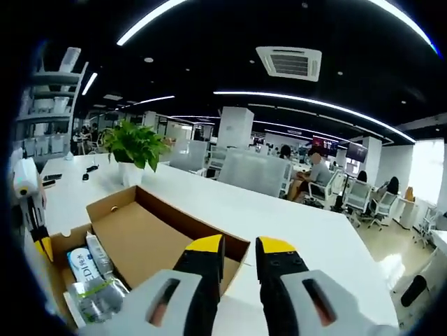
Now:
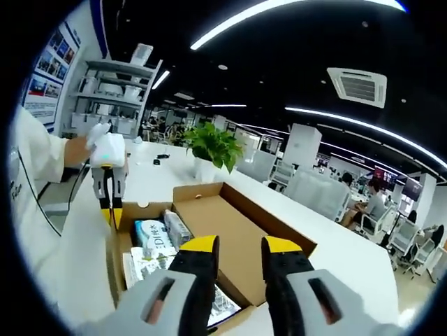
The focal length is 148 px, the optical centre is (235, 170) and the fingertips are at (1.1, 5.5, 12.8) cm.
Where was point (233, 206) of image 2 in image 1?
[151, 212]
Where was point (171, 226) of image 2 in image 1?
[92, 252]
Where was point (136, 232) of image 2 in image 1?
[70, 265]
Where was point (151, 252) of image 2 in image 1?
[84, 286]
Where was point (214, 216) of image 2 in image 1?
[130, 230]
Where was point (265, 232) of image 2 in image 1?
[188, 238]
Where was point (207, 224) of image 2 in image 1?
[123, 242]
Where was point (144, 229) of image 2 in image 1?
[73, 261]
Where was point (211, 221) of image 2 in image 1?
[128, 237]
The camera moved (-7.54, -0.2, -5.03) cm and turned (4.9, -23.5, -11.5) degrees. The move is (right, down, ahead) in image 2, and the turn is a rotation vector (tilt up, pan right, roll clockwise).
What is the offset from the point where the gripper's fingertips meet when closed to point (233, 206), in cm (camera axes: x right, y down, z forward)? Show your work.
In image 1: (151, 212)
Lens distortion: too large to triangulate
Estimated depth ~ 38.4 cm
Right of the camera ~ -0.5 cm
Down from the camera ~ 9.7 cm
Offset = (right, down, depth) - fingertips = (-0.5, 9.7, 38.4) - (1.1, 5.5, 12.8) = (-1.6, 4.2, 25.6) cm
Would the fingertips close on that exact spot? no
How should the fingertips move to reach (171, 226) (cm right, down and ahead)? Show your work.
In image 1: (92, 252)
Lens distortion: too large to triangulate
Estimated depth ~ 25.7 cm
Right of the camera ~ -12.7 cm
Down from the camera ~ 11.1 cm
Offset = (right, down, depth) - fingertips = (-12.7, 11.1, 25.7) - (1.1, 5.5, 12.8) = (-13.8, 5.6, 12.9) cm
Would the fingertips close on that exact spot? no
